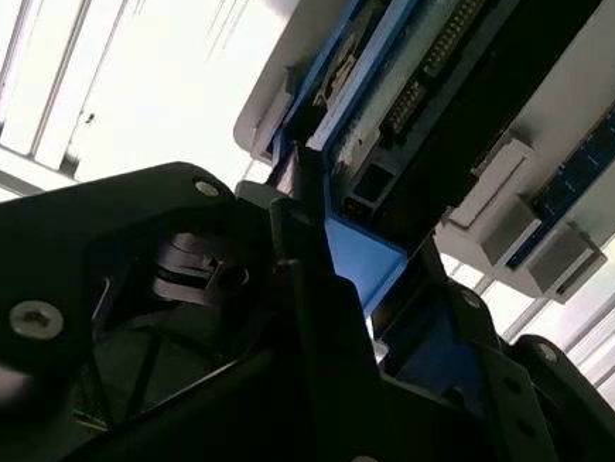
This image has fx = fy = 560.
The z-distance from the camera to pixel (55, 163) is thirty centimetres.
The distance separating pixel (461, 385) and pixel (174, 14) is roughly twenty-two centimetres.
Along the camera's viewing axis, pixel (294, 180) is fourteen centimetres out.
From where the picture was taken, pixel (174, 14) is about twenty-six centimetres away.
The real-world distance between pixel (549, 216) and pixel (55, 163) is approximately twenty-six centimetres.
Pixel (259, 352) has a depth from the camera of nine centimetres.
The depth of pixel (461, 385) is ten centimetres.
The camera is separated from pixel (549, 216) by twenty-eight centimetres.
